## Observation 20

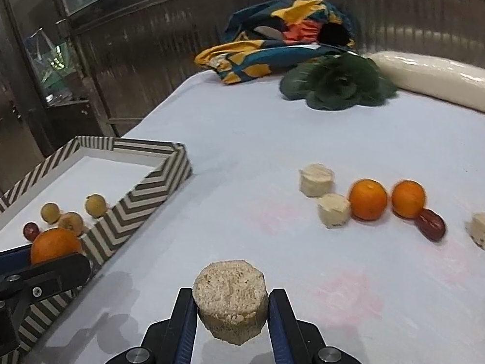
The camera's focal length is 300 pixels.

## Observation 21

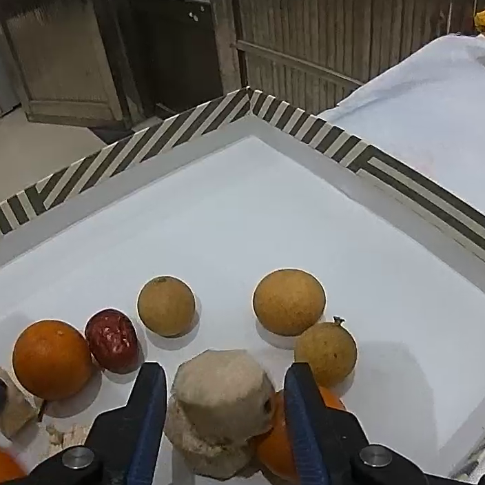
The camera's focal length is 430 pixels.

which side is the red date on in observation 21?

Left

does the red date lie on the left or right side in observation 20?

Right

